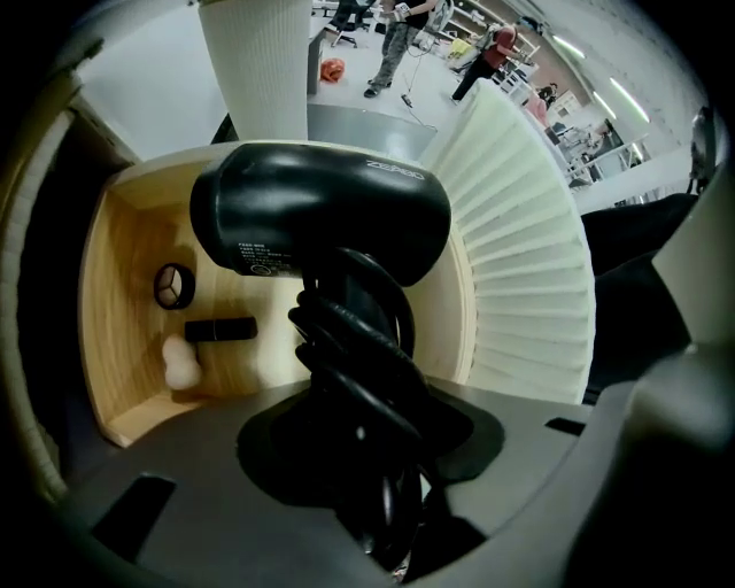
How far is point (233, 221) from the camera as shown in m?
0.071

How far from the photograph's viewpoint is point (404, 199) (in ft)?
0.263

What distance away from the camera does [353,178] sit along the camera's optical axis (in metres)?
0.074

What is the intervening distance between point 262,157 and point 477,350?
18.4 centimetres

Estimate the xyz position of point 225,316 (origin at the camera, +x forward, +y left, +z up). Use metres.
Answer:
(0.154, 0.150, -0.022)

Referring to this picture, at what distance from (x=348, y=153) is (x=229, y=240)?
0.079 metres

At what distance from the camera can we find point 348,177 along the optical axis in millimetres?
74

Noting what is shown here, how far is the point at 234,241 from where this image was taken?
0.077 metres

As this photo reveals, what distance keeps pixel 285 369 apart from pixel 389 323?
0.467 feet

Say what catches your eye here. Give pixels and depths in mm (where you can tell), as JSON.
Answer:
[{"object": "eyeshadow palette", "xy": [175, 285]}, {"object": "black stick", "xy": [222, 329], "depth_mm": 141}, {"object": "open wooden drawer", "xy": [116, 248]}]

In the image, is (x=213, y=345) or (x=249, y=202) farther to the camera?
(x=213, y=345)

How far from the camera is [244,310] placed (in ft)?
0.531

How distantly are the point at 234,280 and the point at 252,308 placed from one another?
0.119 feet

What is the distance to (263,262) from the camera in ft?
0.292

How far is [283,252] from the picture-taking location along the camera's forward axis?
0.085m

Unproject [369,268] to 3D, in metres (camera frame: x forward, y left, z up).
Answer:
(0.084, -0.001, 0.013)

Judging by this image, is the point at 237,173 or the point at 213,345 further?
the point at 213,345

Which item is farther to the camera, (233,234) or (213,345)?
(213,345)
